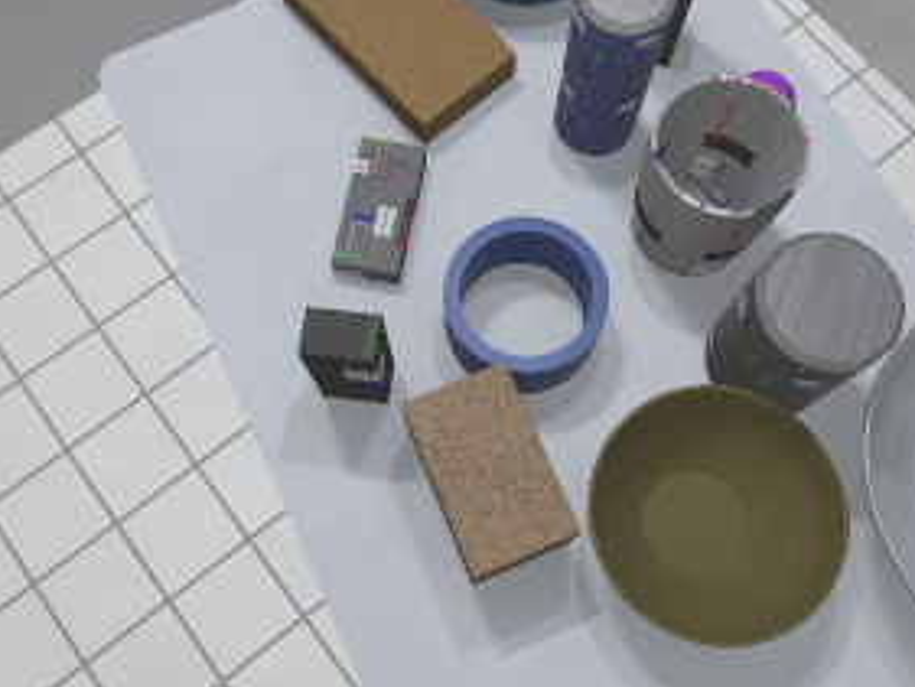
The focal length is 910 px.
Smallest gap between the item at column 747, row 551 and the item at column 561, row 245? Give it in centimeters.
4
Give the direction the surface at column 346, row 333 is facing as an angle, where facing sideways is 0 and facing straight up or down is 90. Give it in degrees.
90
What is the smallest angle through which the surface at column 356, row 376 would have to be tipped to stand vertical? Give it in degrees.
1
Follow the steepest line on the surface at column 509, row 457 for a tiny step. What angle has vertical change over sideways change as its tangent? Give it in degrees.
0
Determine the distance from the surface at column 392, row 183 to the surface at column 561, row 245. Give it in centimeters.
12
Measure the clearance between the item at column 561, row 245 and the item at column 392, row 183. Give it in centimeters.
3
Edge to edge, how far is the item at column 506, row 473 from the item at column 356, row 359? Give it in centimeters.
2
